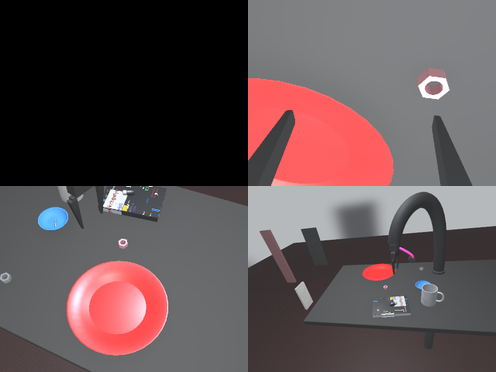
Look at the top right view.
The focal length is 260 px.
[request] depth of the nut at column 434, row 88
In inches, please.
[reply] 9.9in
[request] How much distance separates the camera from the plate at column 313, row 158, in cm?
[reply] 34.4cm
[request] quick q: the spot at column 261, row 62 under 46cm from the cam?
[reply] Yes
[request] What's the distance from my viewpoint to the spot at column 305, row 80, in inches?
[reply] 10.4in
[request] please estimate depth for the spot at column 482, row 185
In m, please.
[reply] 0.362m
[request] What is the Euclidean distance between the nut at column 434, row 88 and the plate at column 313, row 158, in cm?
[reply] 18.6cm
